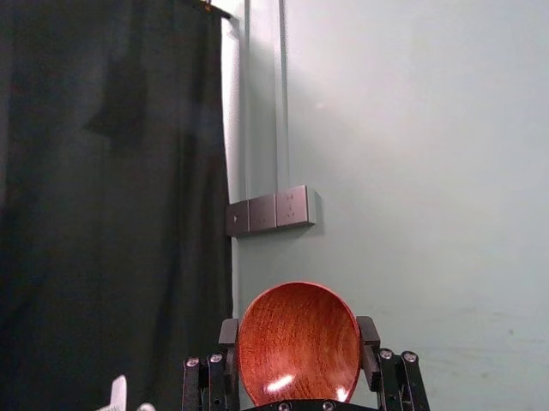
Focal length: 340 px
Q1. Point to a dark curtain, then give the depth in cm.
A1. [111, 206], 77 cm

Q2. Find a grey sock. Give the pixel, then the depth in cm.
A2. Not found.

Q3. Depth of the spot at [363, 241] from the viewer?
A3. 70 cm.

